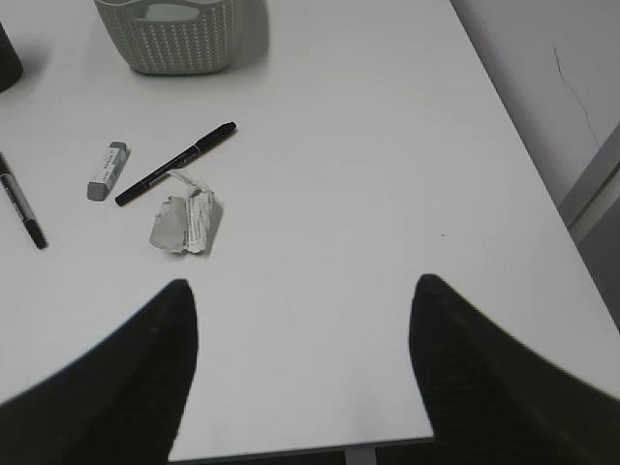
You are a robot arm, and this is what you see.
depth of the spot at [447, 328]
The depth is 9.6 cm.

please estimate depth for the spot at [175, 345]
Looks like 10.1 cm.

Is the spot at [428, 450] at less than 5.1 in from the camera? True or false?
false

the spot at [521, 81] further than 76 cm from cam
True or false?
false

